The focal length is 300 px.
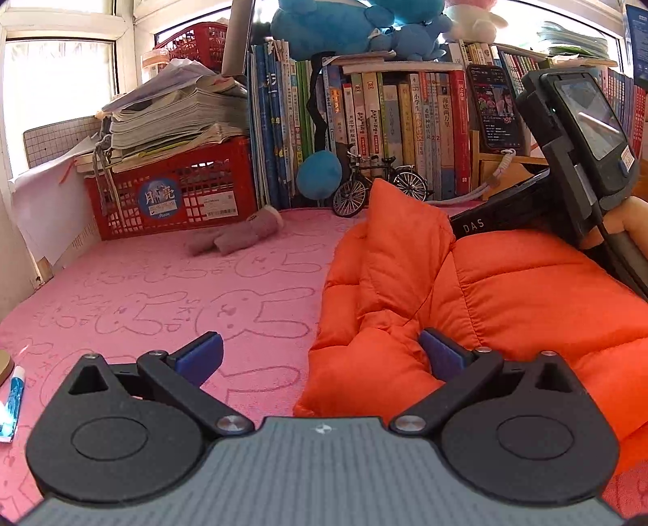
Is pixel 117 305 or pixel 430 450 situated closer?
pixel 430 450

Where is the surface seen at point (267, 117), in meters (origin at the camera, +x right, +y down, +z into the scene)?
(-0.086, -0.226, 0.430)

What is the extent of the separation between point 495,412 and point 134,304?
1.070 ft

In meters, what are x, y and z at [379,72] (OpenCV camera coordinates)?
(0.091, -0.307, 0.415)

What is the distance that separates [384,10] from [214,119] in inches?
13.29

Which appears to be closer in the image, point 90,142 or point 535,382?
point 535,382

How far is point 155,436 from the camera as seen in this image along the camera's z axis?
0.163ft

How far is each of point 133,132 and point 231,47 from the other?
21.1cm

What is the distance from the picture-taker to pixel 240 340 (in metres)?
0.217

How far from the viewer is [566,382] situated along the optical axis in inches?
2.43

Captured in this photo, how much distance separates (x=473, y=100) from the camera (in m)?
0.415

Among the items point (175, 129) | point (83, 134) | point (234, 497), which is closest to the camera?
point (234, 497)

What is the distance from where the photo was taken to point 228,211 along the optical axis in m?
0.478

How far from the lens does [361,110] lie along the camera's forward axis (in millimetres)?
448

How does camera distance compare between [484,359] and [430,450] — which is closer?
[430,450]

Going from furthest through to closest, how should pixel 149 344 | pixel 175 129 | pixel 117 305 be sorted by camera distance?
pixel 175 129, pixel 117 305, pixel 149 344

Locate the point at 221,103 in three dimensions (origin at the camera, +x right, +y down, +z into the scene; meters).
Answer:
(-0.160, -0.250, 0.412)

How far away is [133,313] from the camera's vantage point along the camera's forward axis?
0.260m

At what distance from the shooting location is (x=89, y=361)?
73 mm

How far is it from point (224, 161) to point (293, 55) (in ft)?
0.687

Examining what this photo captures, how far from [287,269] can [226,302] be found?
77 mm

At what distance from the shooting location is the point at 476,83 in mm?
404

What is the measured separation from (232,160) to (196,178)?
0.246ft
